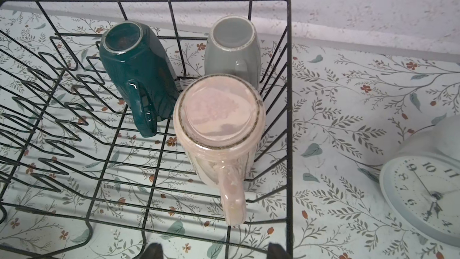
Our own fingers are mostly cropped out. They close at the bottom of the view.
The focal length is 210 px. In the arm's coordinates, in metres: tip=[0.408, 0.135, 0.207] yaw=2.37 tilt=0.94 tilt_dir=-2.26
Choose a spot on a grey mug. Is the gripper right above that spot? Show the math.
Grey mug: pixel (232, 45)
Spot straight below the gripper: (230, 253)
Offset right in the image ≈ 0.013 m
Offset up in the image ≈ 0.196 m
Image right, in the arm's axes = (cos(yaw), sin(yaw)) = (cos(2.37), sin(2.37)) = (-0.717, 0.697)
Image up, in the arm's axes = (-sin(yaw), cos(yaw)) = (-0.697, -0.717)
Move = offset right × image right + offset up × image up = 0.013 × (-0.717, 0.697) + 0.196 × (-0.697, -0.717) = (-0.146, -0.131) m
Goal = tip + move = (0.408, 0.135) + (-0.146, -0.131) = (0.262, 0.004) m
Distance to move = √((-0.146)² + (-0.131)²) = 0.196 m
Lined up (within 0.02 m)? 0.196 ≥ 0.02, so no
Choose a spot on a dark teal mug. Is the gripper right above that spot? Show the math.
Dark teal mug: pixel (136, 67)
Spot straight below the gripper: (230, 253)
Offset right in the image ≈ -0.099 m
Offset up in the image ≈ 0.178 m
Image right, in the arm's axes = (cos(yaw), sin(yaw)) = (cos(2.37), sin(2.37)) = (-0.717, 0.697)
Image up, in the arm's axes = (-sin(yaw), cos(yaw)) = (-0.697, -0.717)
Move = offset right × image right + offset up × image up = -0.099 × (-0.717, 0.697) + 0.178 × (-0.697, -0.717) = (-0.053, -0.197) m
Goal = tip + move = (0.408, 0.135) + (-0.053, -0.197) = (0.355, -0.062) m
Distance to move = √((-0.053)² + (-0.197)²) = 0.204 m
Lined up (within 0.02 m)? 0.204 ≥ 0.02, so no
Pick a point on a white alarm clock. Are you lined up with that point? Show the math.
White alarm clock: pixel (445, 195)
Spot straight below the gripper: (230, 253)
Offset right in the image ≈ 0.221 m
Offset up in the image ≈ 0.051 m
Image right, in the arm's axes = (cos(yaw), sin(yaw)) = (cos(2.37), sin(2.37)) = (-0.717, 0.697)
Image up, in the arm's axes = (-sin(yaw), cos(yaw)) = (-0.697, -0.717)
Move = offset right × image right + offset up × image up = 0.221 × (-0.717, 0.697) + 0.051 × (-0.697, -0.717) = (-0.194, 0.117) m
Goal = tip + move = (0.408, 0.135) + (-0.194, 0.117) = (0.214, 0.252) m
Distance to move = √((-0.194)² + 0.117²) = 0.227 m
Lined up (within 0.02 m)? 0.227 ≥ 0.02, so no
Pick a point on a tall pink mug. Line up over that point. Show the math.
Tall pink mug: pixel (219, 118)
Spot straight below the gripper: (230, 253)
Offset right in the image ≈ -0.001 m
Offset up in the image ≈ 0.099 m
Image right, in the arm's axes = (cos(yaw), sin(yaw)) = (cos(2.37), sin(2.37)) = (-0.717, 0.697)
Image up, in the arm's axes = (-sin(yaw), cos(yaw)) = (-0.697, -0.717)
Move = offset right × image right + offset up × image up = -0.001 × (-0.717, 0.697) + 0.099 × (-0.697, -0.717) = (-0.068, -0.072) m
Goal = tip + move = (0.408, 0.135) + (-0.068, -0.072) = (0.340, 0.063) m
Distance to move = √((-0.068)² + (-0.072)²) = 0.099 m
Already lined up (within 0.02 m)? 0.099 ≥ 0.02, so no
